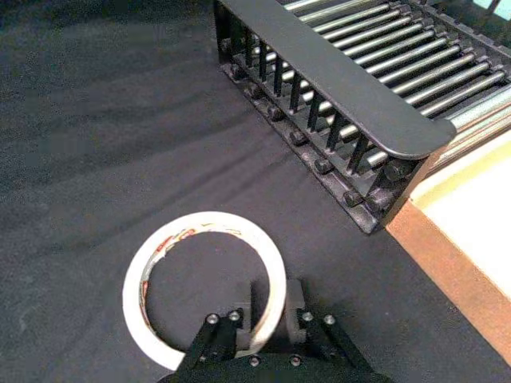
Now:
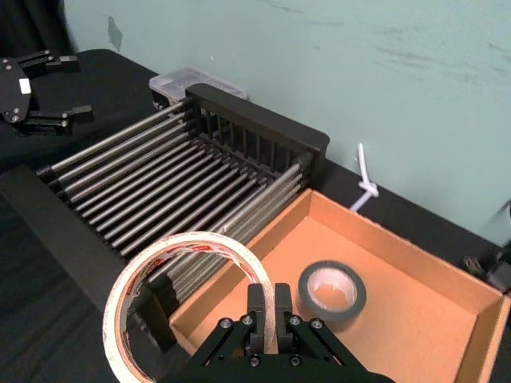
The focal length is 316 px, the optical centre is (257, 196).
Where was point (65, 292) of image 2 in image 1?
[243, 137]
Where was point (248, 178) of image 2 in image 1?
[474, 59]
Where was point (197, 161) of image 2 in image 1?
[398, 29]
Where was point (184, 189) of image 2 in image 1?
[384, 56]
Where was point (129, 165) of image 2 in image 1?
[322, 11]
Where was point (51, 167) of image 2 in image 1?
out of view
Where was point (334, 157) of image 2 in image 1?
out of view
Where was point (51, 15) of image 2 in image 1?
out of view
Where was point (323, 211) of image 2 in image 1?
out of view
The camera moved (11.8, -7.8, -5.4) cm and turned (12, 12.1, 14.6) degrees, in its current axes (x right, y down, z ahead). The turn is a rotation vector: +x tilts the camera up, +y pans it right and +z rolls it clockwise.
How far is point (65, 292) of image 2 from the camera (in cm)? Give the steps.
Match in image 1: (243, 137)
Lens distortion: small
Corrected for the turn = (243, 137) rotated by (-12, -12.1, -14.6) degrees = (169, 217)
Parallax in x = 169 − 65 = 104 px
Pixels from centre = 169 − 257 = -88 px
Depth = (focal length × move right − pixels from centre × move ahead) / parallax = (316 × 11.8 − (-88) × (-5.4)) / 104 = (3728.8 − 475.2) / 104 = 3253.6 / 104 = 31.3 cm
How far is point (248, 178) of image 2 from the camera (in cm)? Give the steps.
Match in image 1: (474, 59)
Lens distortion: small
Corrected for the turn = (474, 59) rotated by (-12, -12.1, -14.6) degrees = (351, 107)
Parallax in x = 351 − 248 = 103 px
Pixels from centre = 351 − 257 = 94 px
Depth = (focal length × move right − pixels from centre × move ahead) / parallax = (316 × 11.8 − 94 × (-5.4)) / 103 = (3728.8 − (-507.6)) / 103 = 4236.4 / 103 = 41.1 cm
